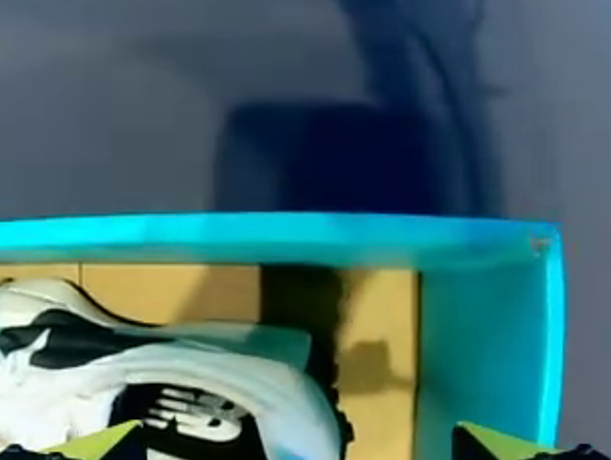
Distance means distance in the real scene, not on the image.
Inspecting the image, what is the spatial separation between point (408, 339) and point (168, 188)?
6.85 inches

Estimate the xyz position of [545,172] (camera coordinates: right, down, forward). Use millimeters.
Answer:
(169, -44, 266)

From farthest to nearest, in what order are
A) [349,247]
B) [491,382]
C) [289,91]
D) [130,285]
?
[289,91]
[130,285]
[491,382]
[349,247]

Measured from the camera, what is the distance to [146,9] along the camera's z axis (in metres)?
0.269

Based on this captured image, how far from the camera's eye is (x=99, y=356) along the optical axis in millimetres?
164

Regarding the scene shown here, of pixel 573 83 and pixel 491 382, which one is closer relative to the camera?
pixel 491 382

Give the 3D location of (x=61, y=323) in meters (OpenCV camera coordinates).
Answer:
(-0.127, 0.047, 0.193)

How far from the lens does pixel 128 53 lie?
0.869ft

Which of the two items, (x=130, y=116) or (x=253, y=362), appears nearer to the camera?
(x=253, y=362)

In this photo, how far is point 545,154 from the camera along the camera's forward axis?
10.54 inches

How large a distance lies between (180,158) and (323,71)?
0.108 metres

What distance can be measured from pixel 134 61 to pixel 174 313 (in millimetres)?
174

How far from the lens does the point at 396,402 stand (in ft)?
0.793

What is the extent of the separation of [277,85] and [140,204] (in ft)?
0.378

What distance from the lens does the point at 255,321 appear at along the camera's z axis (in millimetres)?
244

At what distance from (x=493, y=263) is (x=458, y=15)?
0.720 ft

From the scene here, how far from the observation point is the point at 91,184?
0.255 metres

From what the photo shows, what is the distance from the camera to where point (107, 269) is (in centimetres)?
24.4

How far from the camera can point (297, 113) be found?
26.3 cm

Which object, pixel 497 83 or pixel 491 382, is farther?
pixel 497 83

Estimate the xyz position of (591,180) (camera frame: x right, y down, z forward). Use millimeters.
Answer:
(215, -42, 268)

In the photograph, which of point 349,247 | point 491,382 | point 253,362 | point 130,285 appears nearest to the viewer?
point 349,247

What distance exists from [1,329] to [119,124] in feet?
0.494
